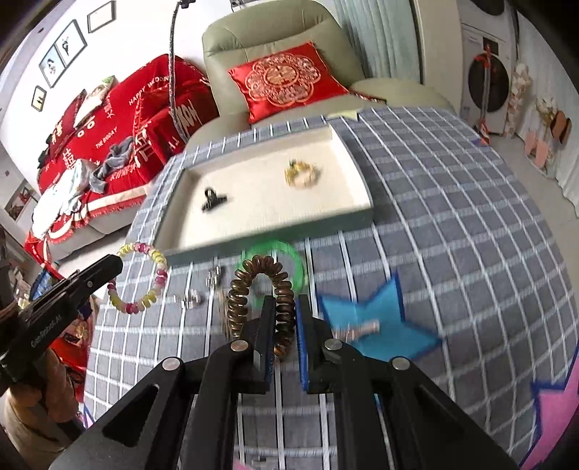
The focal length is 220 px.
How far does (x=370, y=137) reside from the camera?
1.127 ft

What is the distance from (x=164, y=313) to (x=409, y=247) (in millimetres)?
305

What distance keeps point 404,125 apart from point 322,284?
36.4 cm

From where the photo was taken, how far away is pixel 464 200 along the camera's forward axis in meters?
0.222

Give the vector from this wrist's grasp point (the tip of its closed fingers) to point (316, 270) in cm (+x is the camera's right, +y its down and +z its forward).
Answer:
(3.3, -1.2, 10.2)

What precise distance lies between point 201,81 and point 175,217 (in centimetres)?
134.2

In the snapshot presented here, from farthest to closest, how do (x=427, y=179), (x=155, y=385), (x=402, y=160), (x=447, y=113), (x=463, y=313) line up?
(x=447, y=113) > (x=402, y=160) > (x=427, y=179) > (x=463, y=313) > (x=155, y=385)

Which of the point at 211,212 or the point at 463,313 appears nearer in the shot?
the point at 463,313

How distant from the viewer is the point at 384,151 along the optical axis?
1.028ft

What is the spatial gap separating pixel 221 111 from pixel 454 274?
3.895 feet

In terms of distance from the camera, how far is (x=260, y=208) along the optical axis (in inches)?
11.90

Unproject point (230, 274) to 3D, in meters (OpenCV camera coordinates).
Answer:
(-0.062, 0.033, 0.257)

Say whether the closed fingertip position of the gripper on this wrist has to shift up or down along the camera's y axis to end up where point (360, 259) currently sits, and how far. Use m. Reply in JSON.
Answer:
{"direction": "up", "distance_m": 0.024}

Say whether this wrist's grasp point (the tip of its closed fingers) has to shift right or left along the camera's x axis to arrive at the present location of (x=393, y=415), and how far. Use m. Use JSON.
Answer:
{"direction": "right", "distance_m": 0.031}

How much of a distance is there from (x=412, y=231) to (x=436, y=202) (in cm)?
6.5

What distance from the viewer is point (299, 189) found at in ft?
0.995

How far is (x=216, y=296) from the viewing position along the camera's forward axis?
246mm

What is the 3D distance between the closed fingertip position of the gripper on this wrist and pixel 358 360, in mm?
69

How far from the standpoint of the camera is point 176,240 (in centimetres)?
31.8

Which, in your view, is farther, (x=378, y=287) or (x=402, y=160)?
(x=402, y=160)

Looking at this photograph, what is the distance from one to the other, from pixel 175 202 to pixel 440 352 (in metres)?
0.422

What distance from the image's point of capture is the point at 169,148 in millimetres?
802

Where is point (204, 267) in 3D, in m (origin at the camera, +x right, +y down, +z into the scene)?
(-0.102, 0.027, 0.275)

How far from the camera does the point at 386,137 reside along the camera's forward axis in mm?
334

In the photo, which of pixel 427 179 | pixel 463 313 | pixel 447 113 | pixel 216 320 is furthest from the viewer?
pixel 447 113

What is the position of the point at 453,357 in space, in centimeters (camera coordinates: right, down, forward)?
(15.5, 10.1, 13.9)

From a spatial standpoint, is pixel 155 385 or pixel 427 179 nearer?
pixel 155 385
